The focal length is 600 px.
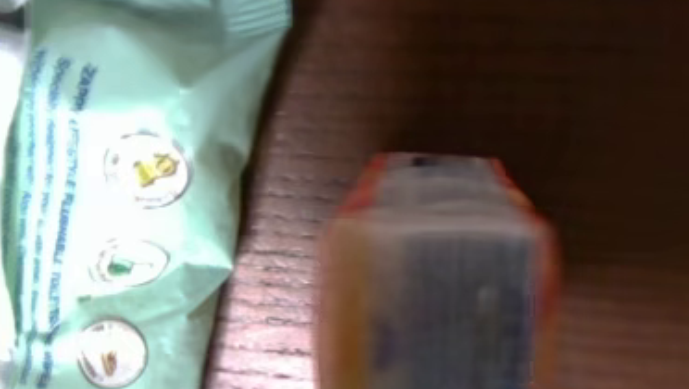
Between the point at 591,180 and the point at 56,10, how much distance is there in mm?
95

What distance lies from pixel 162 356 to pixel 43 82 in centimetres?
5.0

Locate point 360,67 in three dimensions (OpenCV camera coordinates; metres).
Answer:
(0.003, -0.023, 0.113)

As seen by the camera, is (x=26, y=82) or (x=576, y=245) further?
(x=576, y=245)

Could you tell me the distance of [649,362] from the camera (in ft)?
0.389

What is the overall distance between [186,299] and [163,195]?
0.021 metres

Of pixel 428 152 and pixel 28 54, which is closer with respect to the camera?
pixel 28 54

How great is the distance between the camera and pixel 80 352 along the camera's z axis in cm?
10.9

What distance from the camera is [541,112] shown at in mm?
111

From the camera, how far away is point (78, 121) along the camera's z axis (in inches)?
3.74

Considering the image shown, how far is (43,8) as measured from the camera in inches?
3.77

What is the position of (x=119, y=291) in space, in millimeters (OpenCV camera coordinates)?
(-38, 17, 107)

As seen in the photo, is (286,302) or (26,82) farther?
(286,302)

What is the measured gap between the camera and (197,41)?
0.100 meters

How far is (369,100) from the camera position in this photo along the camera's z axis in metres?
0.114

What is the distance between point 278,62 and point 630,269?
80 millimetres

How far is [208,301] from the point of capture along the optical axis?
0.379 feet

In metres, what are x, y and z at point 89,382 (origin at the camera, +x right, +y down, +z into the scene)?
(-0.045, 0.033, 0.109)

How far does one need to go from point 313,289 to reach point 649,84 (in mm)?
76

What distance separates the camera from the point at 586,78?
0.109 meters

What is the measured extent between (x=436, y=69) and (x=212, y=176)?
4.4cm
